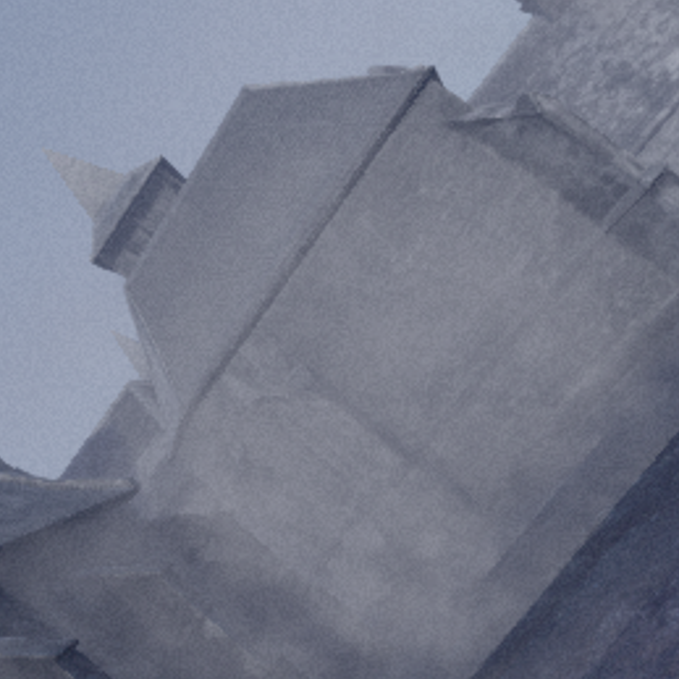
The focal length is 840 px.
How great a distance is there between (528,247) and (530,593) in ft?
30.5

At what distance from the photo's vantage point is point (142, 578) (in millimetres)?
14055

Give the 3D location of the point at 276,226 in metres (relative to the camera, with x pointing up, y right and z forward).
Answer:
(2.79, -1.78, 22.55)

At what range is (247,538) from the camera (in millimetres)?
19041

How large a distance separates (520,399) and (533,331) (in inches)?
62.3

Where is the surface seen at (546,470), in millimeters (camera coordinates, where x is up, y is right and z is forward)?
(-3085, 4480, 20130)

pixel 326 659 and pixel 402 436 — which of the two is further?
pixel 402 436

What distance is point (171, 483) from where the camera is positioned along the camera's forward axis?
27.6m

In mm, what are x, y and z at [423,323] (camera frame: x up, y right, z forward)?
(240, 1823, 21393)

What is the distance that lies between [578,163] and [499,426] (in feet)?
19.2

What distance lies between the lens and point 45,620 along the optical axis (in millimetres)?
12228

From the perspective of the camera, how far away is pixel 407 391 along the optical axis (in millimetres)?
21623

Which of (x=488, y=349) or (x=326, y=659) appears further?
(x=488, y=349)

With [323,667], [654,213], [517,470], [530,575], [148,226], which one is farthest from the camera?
[148,226]

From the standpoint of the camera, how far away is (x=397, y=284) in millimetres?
21431

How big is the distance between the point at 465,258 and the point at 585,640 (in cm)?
1189

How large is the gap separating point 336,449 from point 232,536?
4429 millimetres

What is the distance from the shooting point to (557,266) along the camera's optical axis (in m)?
20.7

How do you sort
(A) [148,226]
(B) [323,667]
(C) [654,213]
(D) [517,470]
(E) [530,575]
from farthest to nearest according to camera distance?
(A) [148,226] > (D) [517,470] > (C) [654,213] > (B) [323,667] > (E) [530,575]

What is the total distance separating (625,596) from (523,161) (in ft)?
39.5

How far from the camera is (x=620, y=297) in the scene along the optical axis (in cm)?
2045

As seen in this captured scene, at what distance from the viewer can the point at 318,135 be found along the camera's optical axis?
22.5 meters

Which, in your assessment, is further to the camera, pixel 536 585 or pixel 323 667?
pixel 323 667
